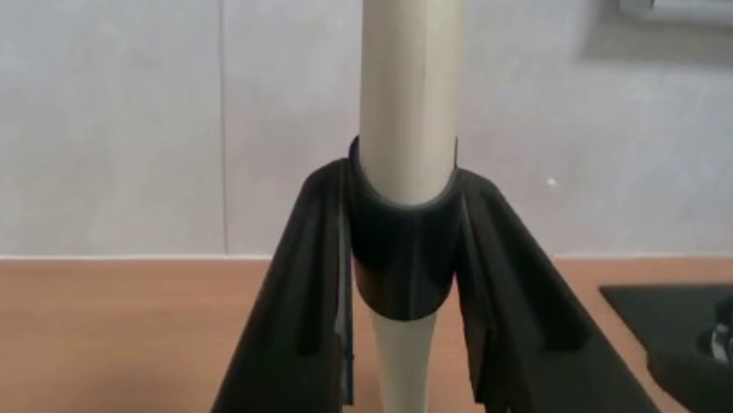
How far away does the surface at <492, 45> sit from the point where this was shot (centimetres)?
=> I'd say 69.7 cm.
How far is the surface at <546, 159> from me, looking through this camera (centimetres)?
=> Approximately 80.4 cm.
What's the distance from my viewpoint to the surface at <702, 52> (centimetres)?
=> The depth is 75.1 cm.
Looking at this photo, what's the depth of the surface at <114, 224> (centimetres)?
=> Depth: 74.5 cm.
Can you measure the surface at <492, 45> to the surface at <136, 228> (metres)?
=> Roughly 0.526 m in a straight line.
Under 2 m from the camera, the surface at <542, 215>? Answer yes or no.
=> Yes
